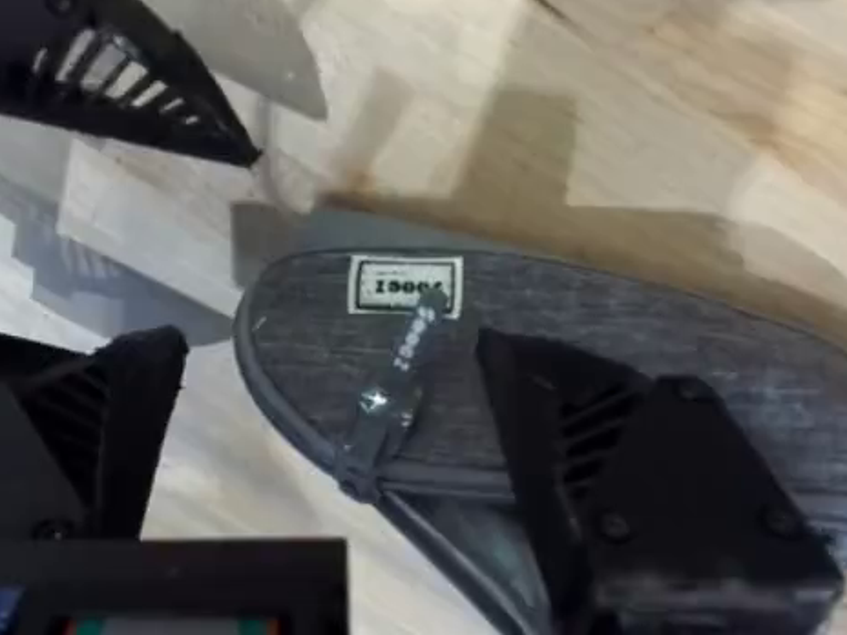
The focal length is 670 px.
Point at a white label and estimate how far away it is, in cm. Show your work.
Position in the image: (387, 281)
Opposite edges: (349, 285), (460, 288)
Apparent size = √((460 - 349)² + (288 - 285)²) = 111 px
Actual size ≈ 3.8 cm
Distance from the camera = focal length · actual size / apparent size = 670 · 3.8 / 111 = 22.9 cm
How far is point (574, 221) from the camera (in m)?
0.237
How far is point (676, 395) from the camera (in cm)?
14.0
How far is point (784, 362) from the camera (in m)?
0.211
